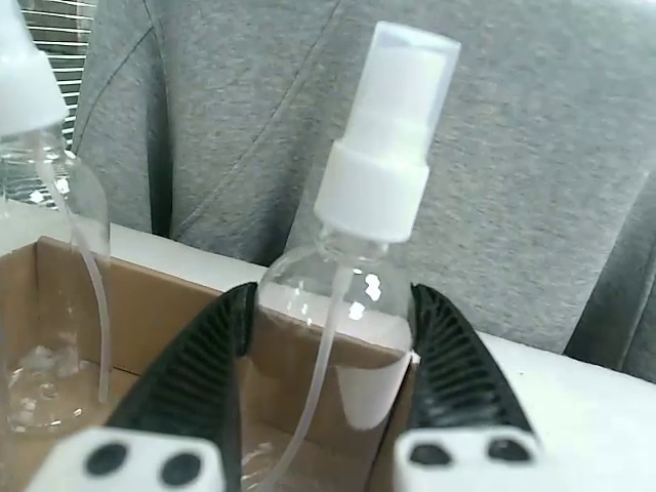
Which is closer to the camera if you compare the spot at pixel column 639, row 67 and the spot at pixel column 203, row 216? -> Checking the spot at pixel column 639, row 67 against the spot at pixel column 203, row 216, the one with less depth is the spot at pixel column 639, row 67.
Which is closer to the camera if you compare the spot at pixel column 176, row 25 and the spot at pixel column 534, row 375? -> Checking the spot at pixel column 176, row 25 against the spot at pixel column 534, row 375, the one with less depth is the spot at pixel column 534, row 375.
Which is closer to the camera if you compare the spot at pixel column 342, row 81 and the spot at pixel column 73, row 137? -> Checking the spot at pixel column 342, row 81 against the spot at pixel column 73, row 137, the one with less depth is the spot at pixel column 342, row 81.
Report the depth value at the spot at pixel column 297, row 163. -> From where the picture was taken, the spot at pixel column 297, row 163 is about 287 mm away.
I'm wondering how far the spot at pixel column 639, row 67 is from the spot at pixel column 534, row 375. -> A straight line from the spot at pixel column 534, row 375 to the spot at pixel column 639, row 67 would be 158 mm long.
